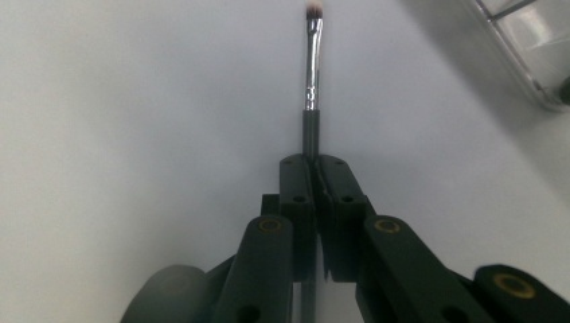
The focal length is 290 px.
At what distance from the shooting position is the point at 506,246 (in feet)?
0.36

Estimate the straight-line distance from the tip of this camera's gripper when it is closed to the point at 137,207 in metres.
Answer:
0.07

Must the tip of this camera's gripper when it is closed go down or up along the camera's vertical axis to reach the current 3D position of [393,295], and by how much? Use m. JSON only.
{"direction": "down", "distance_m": 0.018}

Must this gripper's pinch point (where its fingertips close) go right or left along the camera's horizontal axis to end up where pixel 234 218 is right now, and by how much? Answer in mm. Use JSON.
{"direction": "left", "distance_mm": 28}

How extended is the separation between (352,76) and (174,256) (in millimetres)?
98

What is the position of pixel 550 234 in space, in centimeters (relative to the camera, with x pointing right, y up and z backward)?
(10.1, -2.8, -11.0)

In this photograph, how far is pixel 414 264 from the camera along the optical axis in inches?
2.17

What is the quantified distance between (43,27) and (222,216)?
94 millimetres

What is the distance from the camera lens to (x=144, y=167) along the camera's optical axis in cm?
11.2

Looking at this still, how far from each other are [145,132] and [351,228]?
8.3 centimetres

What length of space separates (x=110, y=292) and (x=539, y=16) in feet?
0.62

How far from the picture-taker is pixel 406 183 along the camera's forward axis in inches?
4.29

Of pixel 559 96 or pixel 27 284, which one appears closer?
pixel 559 96

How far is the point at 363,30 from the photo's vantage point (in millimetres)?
101

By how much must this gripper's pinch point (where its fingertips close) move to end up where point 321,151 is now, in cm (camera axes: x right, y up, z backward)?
(0.5, 1.0, 0.8)

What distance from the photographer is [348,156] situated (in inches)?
4.26

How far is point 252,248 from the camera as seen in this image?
0.197 ft

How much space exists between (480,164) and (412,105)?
0.112ft

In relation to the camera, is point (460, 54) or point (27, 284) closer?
point (460, 54)

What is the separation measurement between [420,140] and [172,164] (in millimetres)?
93

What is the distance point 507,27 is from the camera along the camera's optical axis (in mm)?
96

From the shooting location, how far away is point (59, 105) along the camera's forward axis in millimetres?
109

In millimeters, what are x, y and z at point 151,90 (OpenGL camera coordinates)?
(-49, 26, -107)

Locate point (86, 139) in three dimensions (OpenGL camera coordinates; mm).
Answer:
(-75, 8, -111)
